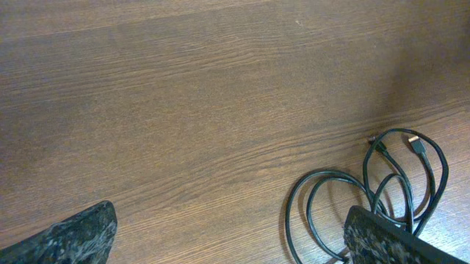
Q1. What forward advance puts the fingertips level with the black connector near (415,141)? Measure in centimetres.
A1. 25.3 centimetres

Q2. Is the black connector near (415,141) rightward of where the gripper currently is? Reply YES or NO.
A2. YES

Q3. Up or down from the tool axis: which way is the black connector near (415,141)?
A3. down

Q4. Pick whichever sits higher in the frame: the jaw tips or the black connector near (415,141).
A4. the black connector near (415,141)

